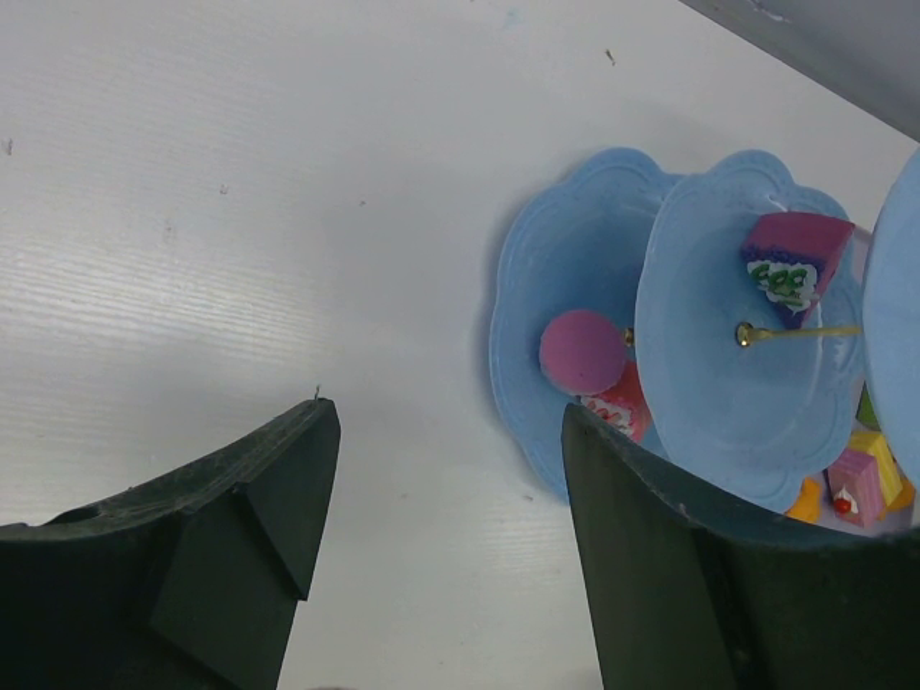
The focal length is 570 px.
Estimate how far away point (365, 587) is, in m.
0.336
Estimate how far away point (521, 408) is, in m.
0.368
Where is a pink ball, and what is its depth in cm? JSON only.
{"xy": [582, 348], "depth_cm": 35.8}
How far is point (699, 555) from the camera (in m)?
0.060
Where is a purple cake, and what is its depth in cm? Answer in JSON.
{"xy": [794, 250], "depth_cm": 30.2}
